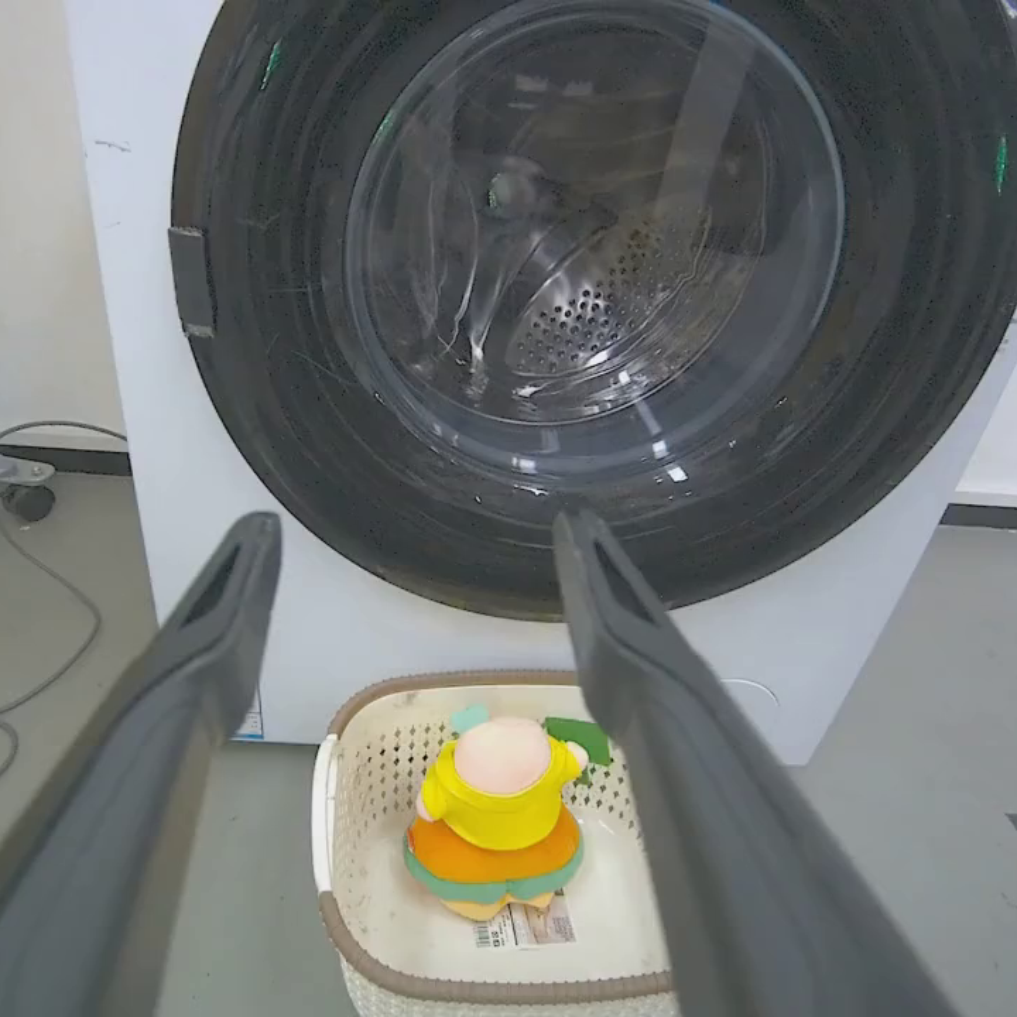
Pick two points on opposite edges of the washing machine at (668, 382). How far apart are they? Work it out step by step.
True size ≈ 61.3 cm
Endpoints: (119, 382), (1004, 382)
Apparent size = 1004 - 119 = 885 px
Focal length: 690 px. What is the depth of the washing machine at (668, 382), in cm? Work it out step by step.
Distance = focal length * true size / apparent size = 690 * 61.3 / 885 = 47.8 cm
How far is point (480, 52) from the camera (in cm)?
39.4
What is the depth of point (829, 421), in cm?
46.5
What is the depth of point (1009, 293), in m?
0.392
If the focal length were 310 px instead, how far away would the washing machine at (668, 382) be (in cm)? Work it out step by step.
Distance = focal length * true size / apparent size = 310 * 61.3 / 885 = 21.5 cm
